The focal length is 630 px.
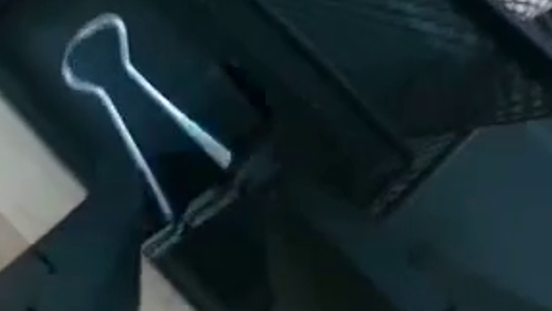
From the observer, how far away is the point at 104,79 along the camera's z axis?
0.519 ft

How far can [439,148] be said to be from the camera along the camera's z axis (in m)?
0.169

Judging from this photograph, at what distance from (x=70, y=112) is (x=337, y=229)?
0.097 m

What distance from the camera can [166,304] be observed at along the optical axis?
16.1 cm

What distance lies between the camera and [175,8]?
161mm

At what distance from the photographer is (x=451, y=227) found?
16.8cm

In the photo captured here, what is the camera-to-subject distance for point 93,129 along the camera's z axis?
6.23 inches

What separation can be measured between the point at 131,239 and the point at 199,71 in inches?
3.41

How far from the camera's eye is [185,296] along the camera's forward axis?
15.6 centimetres

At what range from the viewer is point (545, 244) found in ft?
0.557

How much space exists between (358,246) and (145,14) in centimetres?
10.3

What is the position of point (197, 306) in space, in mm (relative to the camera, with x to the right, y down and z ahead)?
(-20, 37, 156)

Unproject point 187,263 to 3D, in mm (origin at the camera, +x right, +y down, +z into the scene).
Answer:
(-22, 27, 156)

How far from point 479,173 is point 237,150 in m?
0.061
